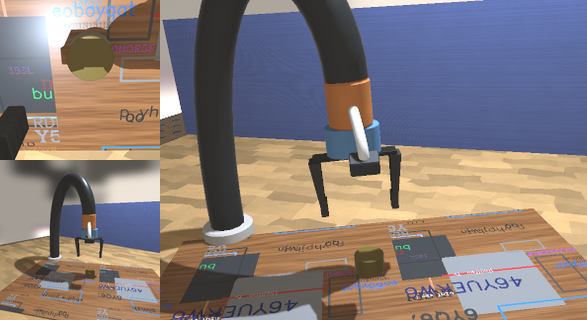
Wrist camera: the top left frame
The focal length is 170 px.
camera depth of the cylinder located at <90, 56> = 6 in
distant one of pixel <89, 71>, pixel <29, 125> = pixel <29, 125>
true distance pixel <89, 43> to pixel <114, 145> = 6 in
